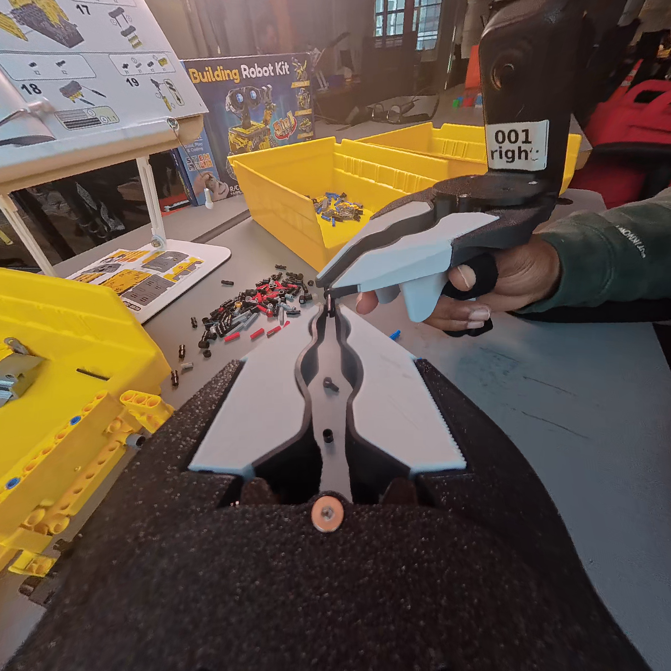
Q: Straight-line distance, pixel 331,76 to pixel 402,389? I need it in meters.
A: 1.054
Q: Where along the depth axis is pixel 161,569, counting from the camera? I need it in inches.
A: 1.8
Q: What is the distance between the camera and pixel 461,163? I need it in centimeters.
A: 37.6
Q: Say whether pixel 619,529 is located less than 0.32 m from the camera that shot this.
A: Yep.
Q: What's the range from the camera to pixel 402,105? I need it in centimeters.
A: 81.5
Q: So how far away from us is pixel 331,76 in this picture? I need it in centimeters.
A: 81.2
